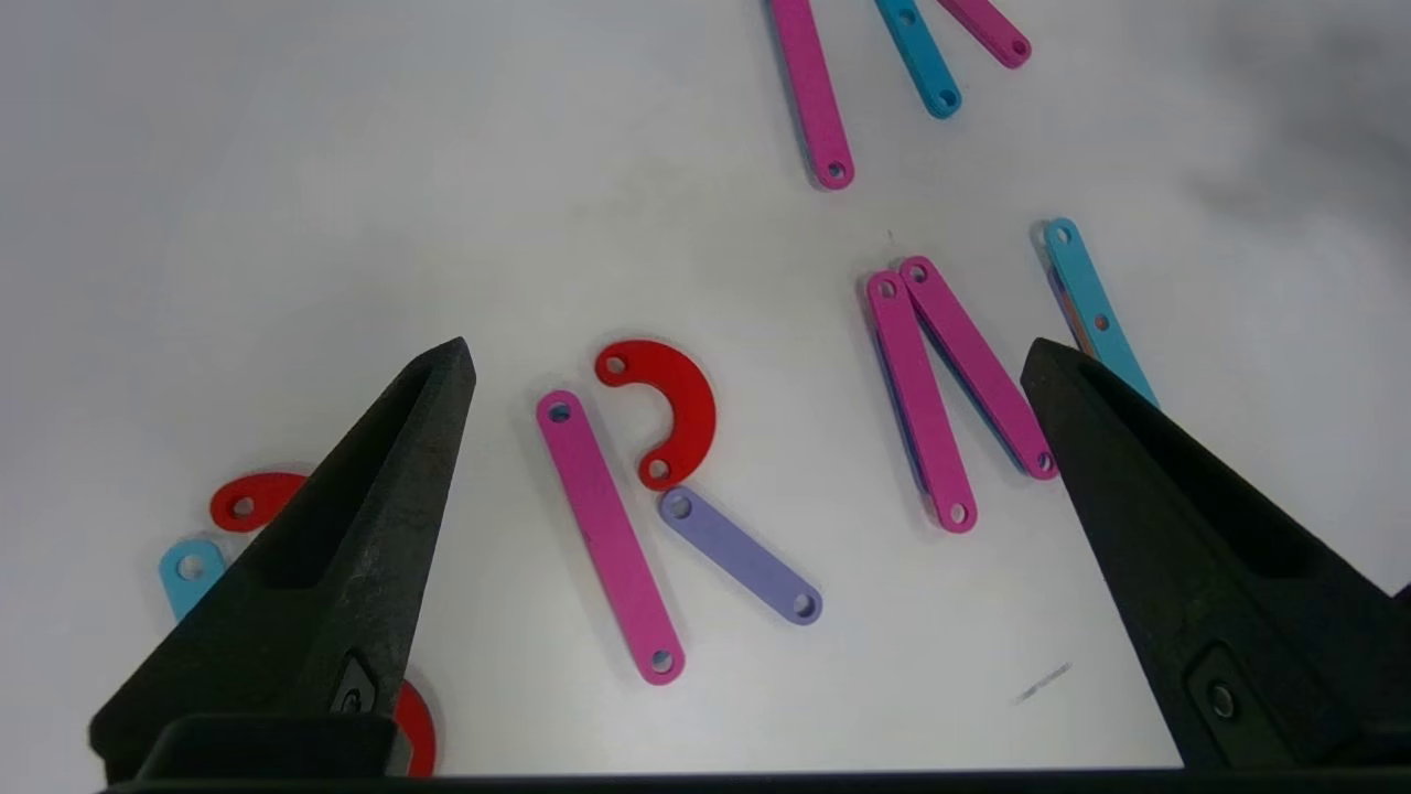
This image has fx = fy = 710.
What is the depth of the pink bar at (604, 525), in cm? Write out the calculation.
Real span ≈ 13.1 cm
Opposite edges: (550, 393), (668, 681)
Apparent span = √((668 - 550)² + (681 - 393)²) = 311 px
Distance from the camera = focal length · real span / apparent span = 710 · 13.1 / 311 = 29.9 cm
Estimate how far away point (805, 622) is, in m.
0.315
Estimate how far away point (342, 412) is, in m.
0.295
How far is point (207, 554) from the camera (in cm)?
26.5
